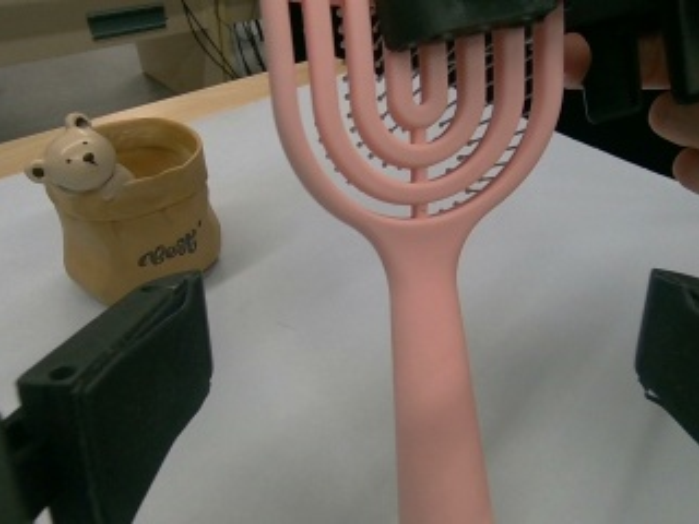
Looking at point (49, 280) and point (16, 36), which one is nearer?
point (49, 280)

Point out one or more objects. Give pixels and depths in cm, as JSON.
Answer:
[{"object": "handle", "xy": [435, 361], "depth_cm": 12.2}]

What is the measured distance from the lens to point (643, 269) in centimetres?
32.0

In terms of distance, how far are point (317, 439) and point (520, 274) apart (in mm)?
174

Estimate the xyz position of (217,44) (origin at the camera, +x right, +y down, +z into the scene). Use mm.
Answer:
(-422, -697, 1539)

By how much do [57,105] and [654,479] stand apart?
6.688 feet

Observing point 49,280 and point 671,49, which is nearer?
point 671,49

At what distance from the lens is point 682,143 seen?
0.145 metres

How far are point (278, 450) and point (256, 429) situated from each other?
0.050ft

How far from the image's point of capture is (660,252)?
0.336 m

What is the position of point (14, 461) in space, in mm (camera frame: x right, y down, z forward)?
(-38, 23, 56)

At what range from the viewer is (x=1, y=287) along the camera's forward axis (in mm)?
280

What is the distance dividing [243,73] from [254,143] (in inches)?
54.78

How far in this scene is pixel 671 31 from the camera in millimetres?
124

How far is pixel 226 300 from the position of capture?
28.2 centimetres

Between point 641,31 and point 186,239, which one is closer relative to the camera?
point 641,31

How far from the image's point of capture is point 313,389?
0.240m

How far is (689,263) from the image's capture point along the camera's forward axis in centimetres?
32.8
